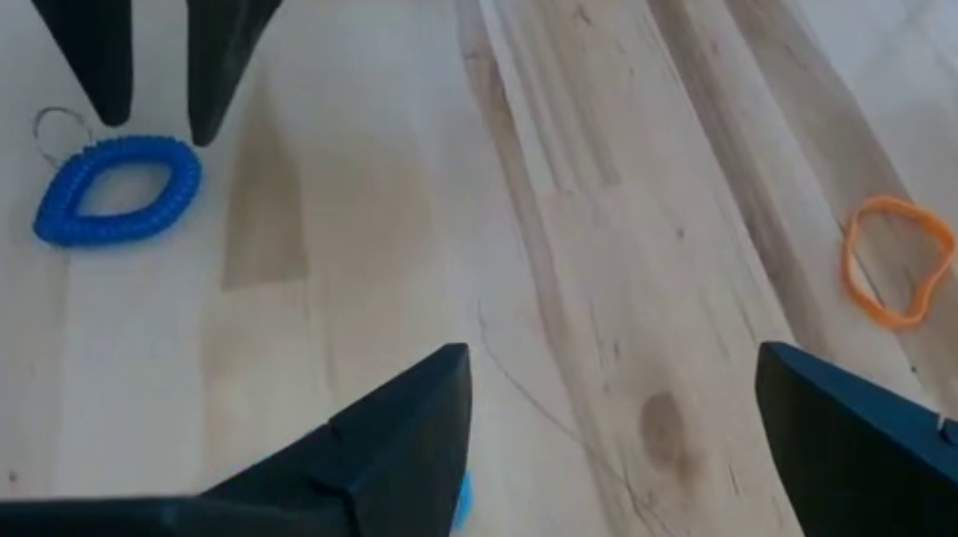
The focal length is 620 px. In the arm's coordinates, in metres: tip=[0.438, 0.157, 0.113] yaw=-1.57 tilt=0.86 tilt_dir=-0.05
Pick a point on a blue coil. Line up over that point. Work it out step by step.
Blue coil: at (67, 229)
Going straight down, the gripper lands at: (578, 476)
Gap right in the image ~ -0.188 m
Gap up in the image ~ 0.078 m
Image right, in the arm's axes = (cos(yaw), sin(yaw)) = (cos(-1.57), sin(-1.57)) = (0.001, -1.000)
Image up, in the arm's axes = (-sin(yaw), cos(yaw)) = (1.000, 0.001)
Move = gap right * image right + gap up * image up = -0.188 * (0.001, -1.000) + 0.078 * (1.000, 0.001) = (0.078, 0.188) m
Target = tip + move = (0.438, 0.157) + (0.078, 0.188) = (0.516, 0.345) m
Length of the move = sqrt(0.078**2 + 0.188**2) = 0.204 m
Lined up already (within 0.02 m)? 0.204 >= 0.02, so no
